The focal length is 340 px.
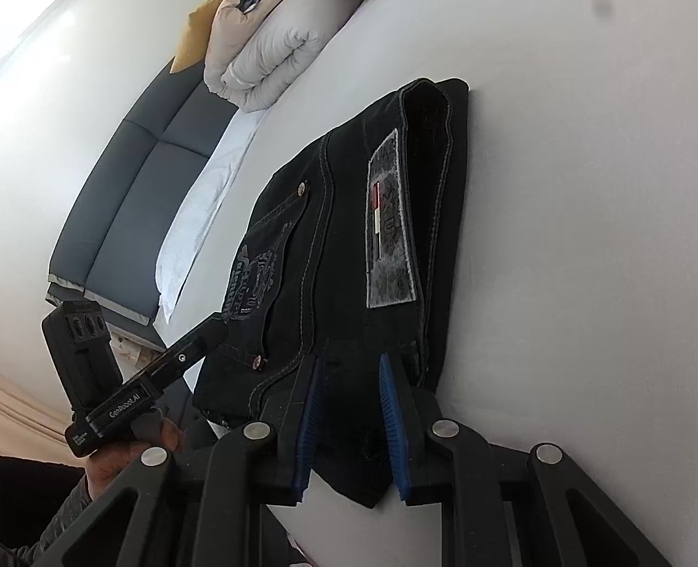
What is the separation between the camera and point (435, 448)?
0.075 meters

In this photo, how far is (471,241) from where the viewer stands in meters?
0.154

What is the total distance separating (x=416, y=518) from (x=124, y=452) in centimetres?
20.6

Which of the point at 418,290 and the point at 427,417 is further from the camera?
the point at 418,290

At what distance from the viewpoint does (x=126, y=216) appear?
1.714 metres

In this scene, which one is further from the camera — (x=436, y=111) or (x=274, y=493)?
(x=436, y=111)

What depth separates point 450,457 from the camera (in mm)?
71

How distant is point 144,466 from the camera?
0.207 ft

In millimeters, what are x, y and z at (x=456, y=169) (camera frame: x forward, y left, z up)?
(167, -56, 60)

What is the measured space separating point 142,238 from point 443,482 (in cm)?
210.9

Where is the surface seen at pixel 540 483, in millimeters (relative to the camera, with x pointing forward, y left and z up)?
(59, -43, -44)

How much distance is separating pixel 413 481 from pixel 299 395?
0.044 m

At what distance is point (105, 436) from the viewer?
180 millimetres

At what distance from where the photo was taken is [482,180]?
0.163m

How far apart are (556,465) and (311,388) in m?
0.073

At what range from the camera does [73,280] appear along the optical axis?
5.079 ft

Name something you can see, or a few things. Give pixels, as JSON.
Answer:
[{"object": "dark grey headboard", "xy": [139, 186]}, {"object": "pants", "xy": [350, 230]}]

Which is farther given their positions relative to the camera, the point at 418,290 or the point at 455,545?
the point at 418,290
